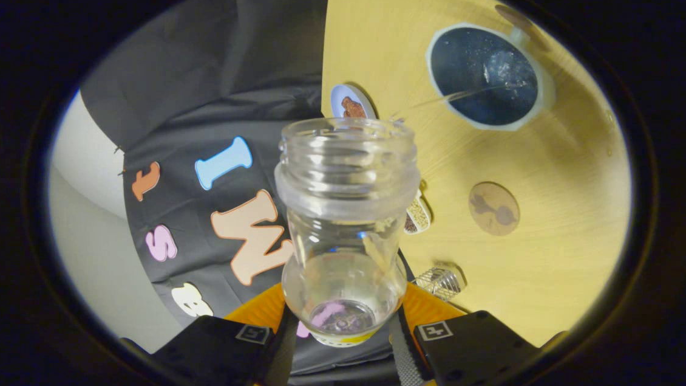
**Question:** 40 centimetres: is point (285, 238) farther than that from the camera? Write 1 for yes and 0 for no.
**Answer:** 1

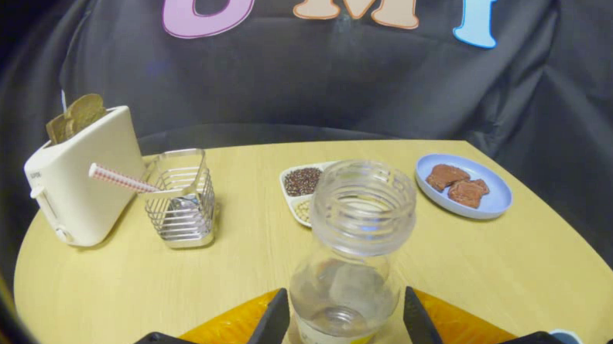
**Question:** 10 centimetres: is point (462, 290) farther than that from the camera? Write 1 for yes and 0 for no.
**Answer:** 1

